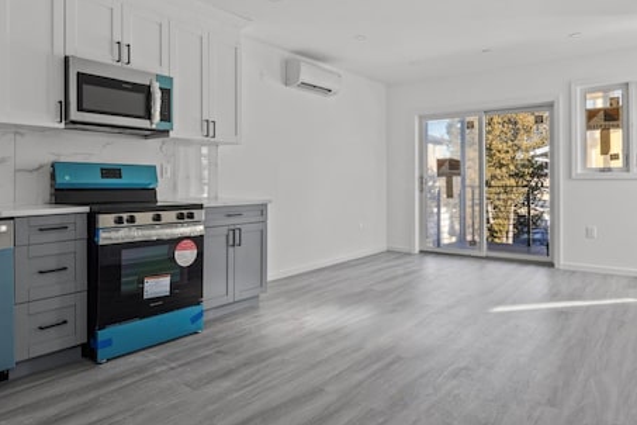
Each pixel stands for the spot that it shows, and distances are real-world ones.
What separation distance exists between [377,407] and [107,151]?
2.61 m

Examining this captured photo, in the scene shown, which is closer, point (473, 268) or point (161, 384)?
point (161, 384)

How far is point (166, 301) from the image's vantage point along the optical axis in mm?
3252

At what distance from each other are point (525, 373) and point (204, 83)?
9.97 feet

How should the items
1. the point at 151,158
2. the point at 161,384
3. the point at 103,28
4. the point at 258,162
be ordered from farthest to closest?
the point at 258,162 → the point at 151,158 → the point at 103,28 → the point at 161,384

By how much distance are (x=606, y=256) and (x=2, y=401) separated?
5.71 meters

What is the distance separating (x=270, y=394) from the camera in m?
2.52

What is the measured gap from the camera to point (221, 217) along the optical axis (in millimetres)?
3773

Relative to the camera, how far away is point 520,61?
5765 mm

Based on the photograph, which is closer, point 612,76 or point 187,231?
point 187,231

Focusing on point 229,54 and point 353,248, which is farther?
point 353,248

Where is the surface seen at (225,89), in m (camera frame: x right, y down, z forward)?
(-0.79, -1.05, 4.13)

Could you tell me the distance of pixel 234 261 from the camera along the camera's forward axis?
3.90 metres

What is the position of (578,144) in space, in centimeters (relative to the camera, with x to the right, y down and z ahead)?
(298, -79, 573)

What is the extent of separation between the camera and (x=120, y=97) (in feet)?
10.6

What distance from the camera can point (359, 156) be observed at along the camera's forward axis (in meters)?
6.63

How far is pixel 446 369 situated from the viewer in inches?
112

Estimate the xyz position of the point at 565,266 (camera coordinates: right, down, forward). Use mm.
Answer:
(2844, 614, 5816)

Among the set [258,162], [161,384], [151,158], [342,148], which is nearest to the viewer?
[161,384]

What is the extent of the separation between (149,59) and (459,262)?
14.3 ft

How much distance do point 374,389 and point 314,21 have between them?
314 cm

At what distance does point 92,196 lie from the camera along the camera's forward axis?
125 inches

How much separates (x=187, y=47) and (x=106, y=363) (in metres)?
2.37
